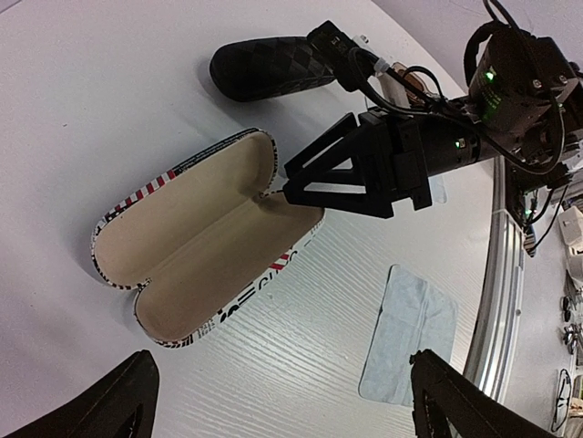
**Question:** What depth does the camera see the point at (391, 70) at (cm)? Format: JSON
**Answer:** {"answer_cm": 19.3}

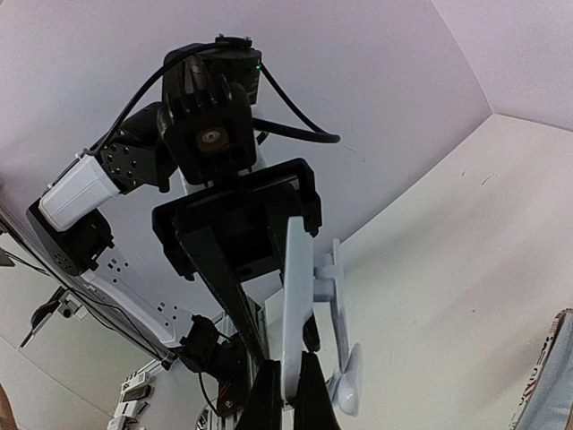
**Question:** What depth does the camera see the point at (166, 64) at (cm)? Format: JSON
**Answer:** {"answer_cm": 19.3}

